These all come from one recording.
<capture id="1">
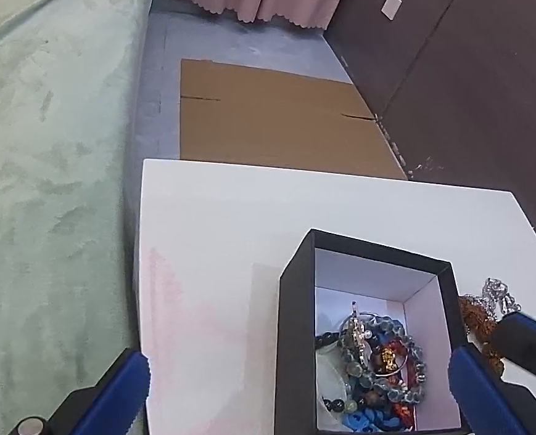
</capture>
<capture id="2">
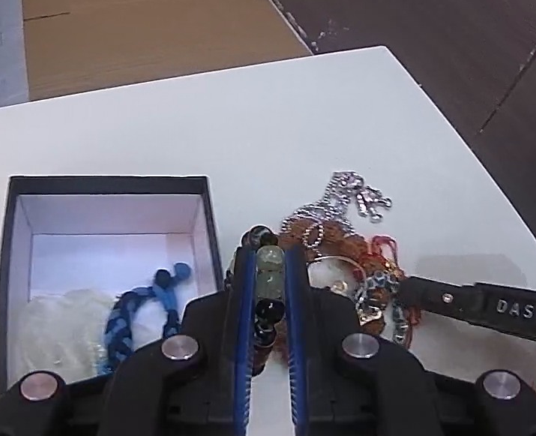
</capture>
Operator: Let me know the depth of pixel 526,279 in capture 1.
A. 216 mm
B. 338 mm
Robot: B
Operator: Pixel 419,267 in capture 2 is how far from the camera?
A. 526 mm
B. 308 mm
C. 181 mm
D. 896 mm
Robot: B
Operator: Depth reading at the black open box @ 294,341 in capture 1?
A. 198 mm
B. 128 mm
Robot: A
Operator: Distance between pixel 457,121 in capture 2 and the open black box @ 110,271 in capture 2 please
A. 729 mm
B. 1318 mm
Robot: A
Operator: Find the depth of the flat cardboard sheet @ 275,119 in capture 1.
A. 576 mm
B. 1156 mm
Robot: B
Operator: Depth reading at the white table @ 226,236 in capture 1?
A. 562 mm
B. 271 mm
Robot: B
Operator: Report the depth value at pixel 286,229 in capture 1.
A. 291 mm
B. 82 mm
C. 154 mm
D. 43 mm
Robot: A
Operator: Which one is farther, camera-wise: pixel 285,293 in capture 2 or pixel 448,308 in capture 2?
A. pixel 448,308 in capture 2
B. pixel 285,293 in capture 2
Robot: A
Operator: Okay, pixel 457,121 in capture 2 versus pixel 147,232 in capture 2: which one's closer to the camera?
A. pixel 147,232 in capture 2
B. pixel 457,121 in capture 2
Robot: A
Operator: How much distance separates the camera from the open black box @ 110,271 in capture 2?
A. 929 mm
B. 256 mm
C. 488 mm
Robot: B
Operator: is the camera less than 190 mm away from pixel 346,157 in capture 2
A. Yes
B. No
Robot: B
